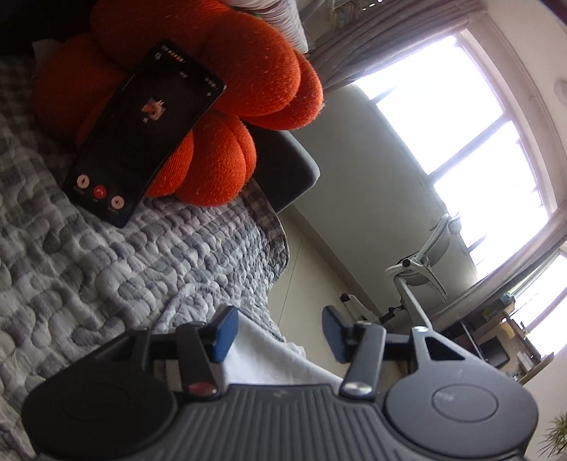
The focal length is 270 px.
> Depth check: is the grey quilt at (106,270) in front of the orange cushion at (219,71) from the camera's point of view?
yes
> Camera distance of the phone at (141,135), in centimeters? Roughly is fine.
18 cm
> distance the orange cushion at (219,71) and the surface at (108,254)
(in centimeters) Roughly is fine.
18 cm
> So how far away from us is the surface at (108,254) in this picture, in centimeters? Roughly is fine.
17 cm
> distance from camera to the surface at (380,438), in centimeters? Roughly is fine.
4 cm
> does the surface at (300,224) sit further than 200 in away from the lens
no
